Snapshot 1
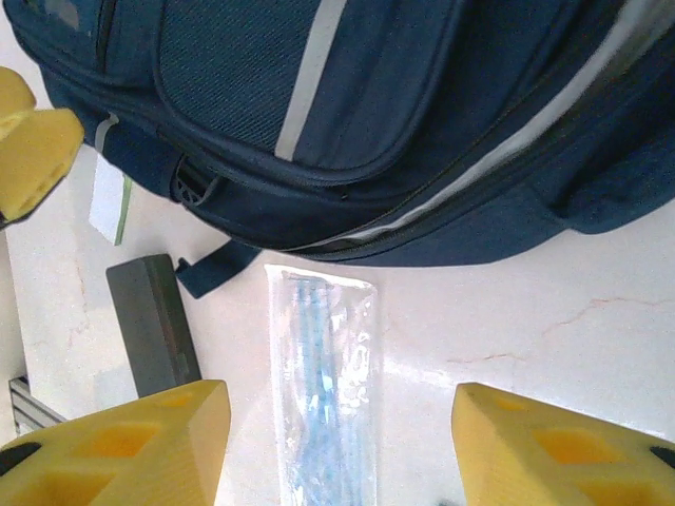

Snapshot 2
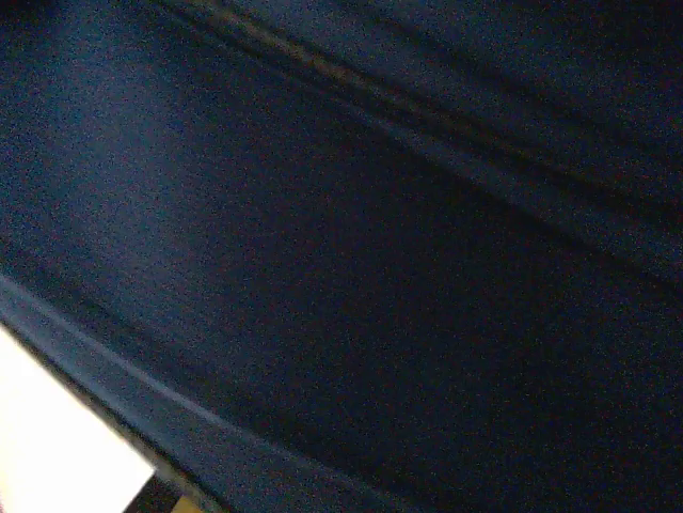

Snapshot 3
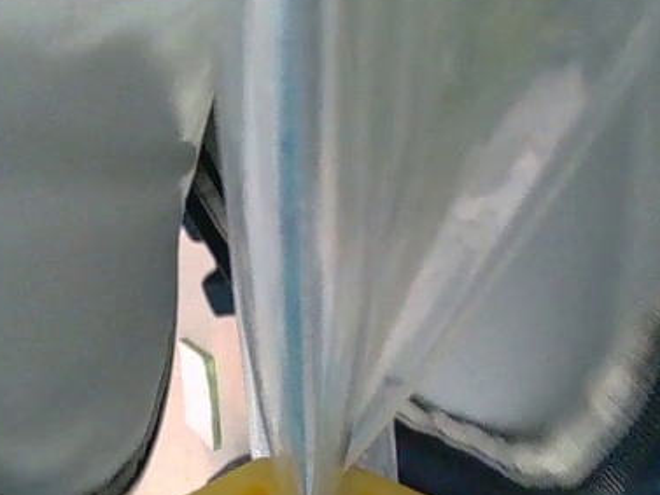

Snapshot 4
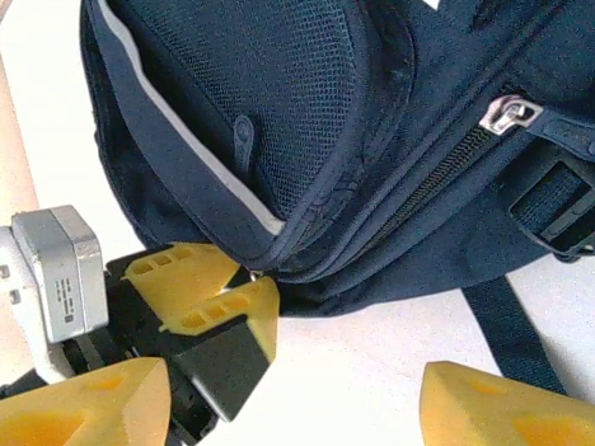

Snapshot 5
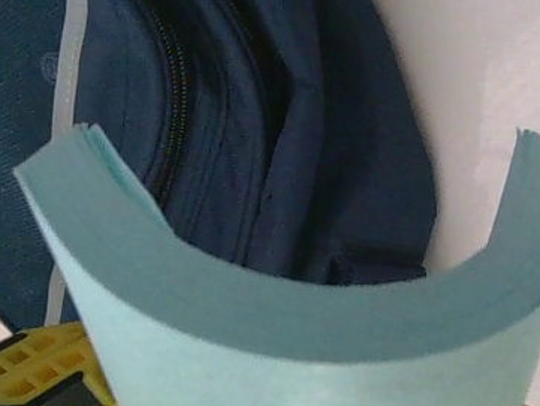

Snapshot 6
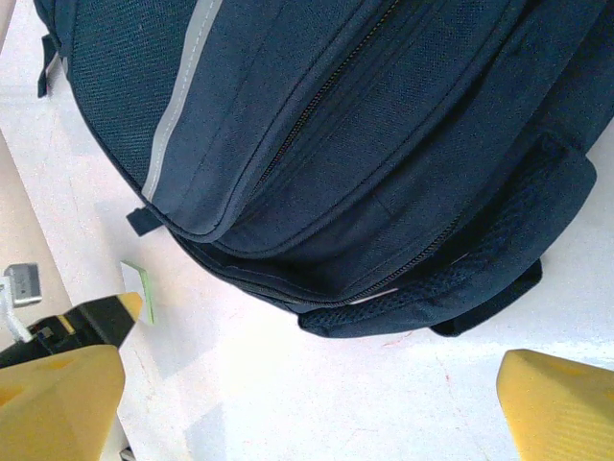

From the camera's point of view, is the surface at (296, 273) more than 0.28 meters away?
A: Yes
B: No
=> B
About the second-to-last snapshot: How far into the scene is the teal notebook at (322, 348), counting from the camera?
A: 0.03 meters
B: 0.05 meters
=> B
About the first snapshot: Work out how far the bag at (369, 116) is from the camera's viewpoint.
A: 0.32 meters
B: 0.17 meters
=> B
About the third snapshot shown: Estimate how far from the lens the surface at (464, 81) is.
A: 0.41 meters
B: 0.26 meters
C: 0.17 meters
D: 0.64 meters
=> C
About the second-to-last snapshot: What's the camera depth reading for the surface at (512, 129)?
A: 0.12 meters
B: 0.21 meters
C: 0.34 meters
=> B
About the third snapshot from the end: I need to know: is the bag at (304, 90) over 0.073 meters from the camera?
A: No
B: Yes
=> B
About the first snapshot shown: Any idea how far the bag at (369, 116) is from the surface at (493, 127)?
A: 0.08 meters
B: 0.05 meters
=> B
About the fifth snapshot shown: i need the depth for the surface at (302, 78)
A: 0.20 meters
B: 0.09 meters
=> A
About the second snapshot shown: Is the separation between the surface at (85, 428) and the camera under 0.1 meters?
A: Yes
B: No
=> B
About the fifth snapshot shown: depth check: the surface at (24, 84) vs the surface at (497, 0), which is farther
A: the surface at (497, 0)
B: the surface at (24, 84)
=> B
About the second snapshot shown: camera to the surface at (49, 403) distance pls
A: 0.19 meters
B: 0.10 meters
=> A
